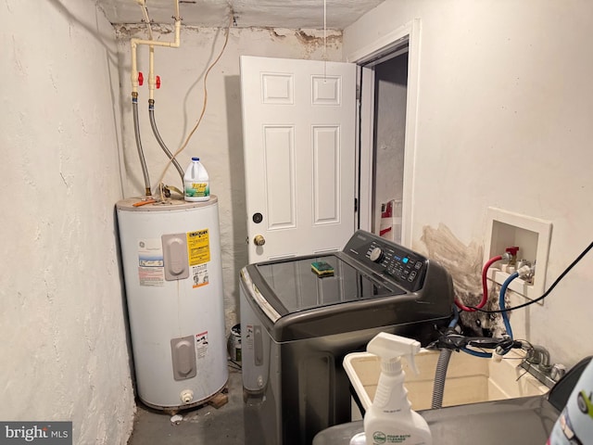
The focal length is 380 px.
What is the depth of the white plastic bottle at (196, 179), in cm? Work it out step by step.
Endpoints: (194, 157), (197, 201)
Physical size ≈ 23.5 cm
Apparent size = √((197 − 194)² + (201 − 157)²) = 44 px
Depth = focal length × physical size / apparent size = 380 × 23.5 / 44 = 203.0 cm
